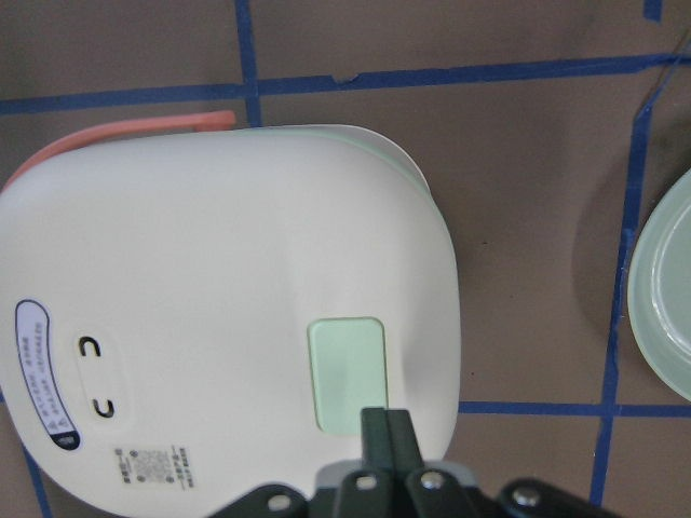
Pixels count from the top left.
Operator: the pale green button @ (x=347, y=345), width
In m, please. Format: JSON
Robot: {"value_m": 0.025}
